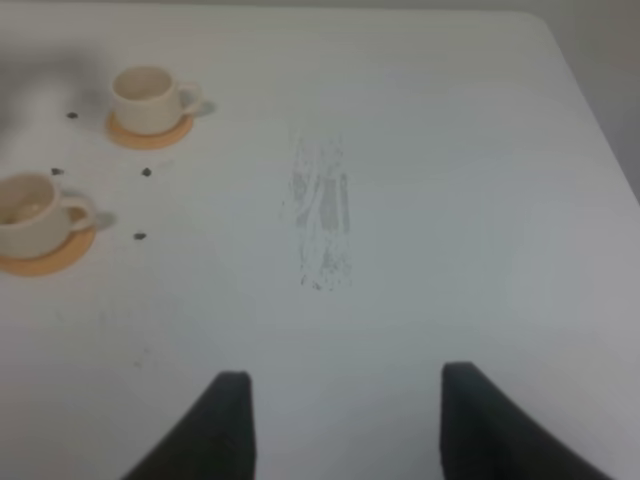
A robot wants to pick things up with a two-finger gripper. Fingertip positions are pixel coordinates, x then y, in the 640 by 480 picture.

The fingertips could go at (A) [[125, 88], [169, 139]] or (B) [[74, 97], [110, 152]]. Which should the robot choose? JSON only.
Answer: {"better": "A", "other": "misses"}

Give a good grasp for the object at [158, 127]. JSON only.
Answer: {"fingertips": [[107, 118], [206, 94]]}

